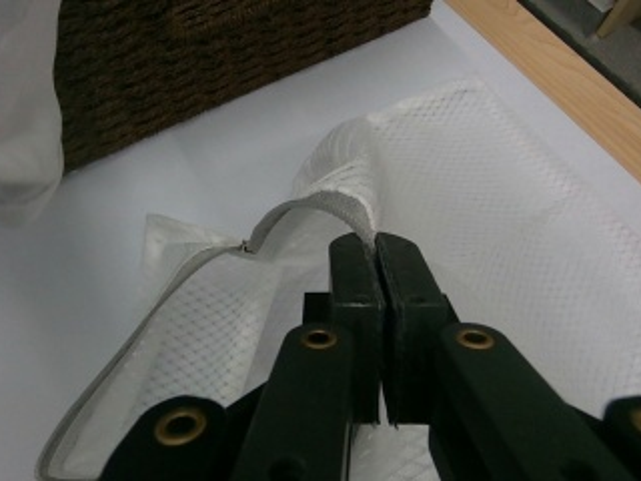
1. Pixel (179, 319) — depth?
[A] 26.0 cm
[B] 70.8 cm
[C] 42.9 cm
[A] 26.0 cm
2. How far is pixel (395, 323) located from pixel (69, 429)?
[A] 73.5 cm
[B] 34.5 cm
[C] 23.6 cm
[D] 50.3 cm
[C] 23.6 cm
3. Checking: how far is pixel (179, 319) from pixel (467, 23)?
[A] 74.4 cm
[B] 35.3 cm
[B] 35.3 cm
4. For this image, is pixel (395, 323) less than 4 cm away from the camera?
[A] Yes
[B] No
[B] No
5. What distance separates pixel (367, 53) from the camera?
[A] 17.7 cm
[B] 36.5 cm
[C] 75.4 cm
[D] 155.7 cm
[B] 36.5 cm
